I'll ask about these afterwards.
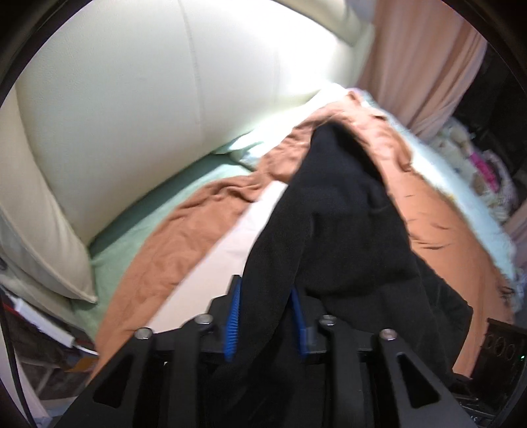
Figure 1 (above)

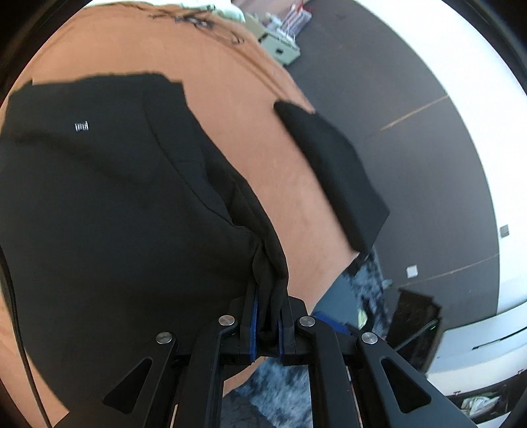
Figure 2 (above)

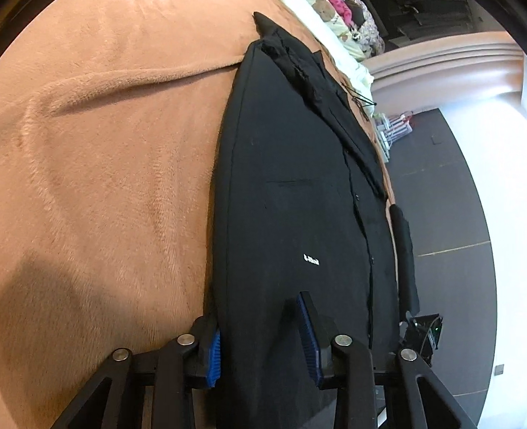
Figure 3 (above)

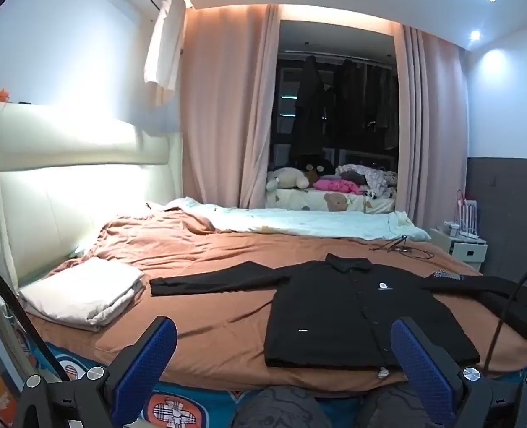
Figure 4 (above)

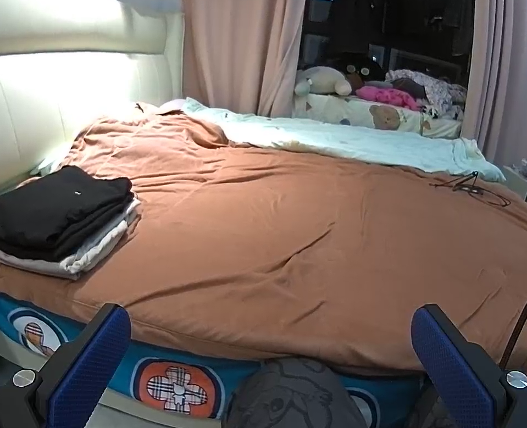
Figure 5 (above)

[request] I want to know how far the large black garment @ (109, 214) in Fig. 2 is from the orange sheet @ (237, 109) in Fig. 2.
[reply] Roughly 11.0 inches in a straight line.
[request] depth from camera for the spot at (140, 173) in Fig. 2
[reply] It's roughly 4.8 inches from the lens.
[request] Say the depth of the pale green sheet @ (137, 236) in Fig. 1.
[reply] That's 11.2 inches.
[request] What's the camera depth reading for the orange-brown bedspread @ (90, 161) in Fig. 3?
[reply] I'd estimate 2.7 inches.
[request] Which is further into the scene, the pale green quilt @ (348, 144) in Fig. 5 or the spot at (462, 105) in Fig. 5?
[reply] The spot at (462, 105) in Fig. 5 is more distant.
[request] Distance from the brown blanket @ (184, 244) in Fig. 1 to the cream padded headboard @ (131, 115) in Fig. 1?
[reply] Around 7.8 inches, point to point.
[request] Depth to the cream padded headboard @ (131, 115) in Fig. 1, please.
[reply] It's 7.2 inches away.
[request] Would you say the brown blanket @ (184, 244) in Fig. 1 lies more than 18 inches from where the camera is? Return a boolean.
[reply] false
